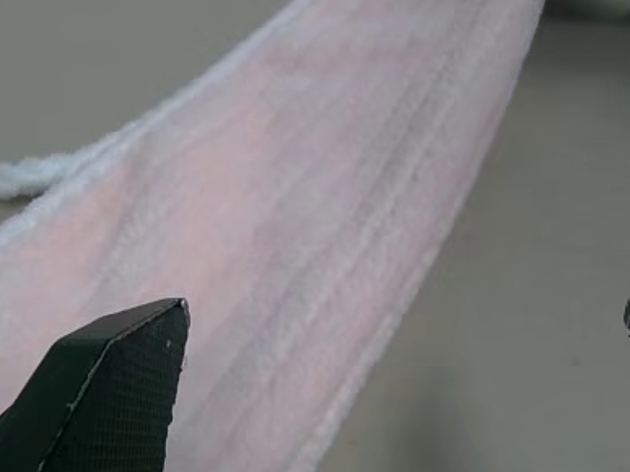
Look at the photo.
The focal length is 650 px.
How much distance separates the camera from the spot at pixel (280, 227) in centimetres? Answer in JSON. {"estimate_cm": 19.4}
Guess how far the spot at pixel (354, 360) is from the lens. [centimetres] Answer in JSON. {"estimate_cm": 15.8}
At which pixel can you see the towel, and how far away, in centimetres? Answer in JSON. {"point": [287, 230], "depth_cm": 19.2}
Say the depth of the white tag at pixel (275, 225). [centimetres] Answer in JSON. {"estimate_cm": null}
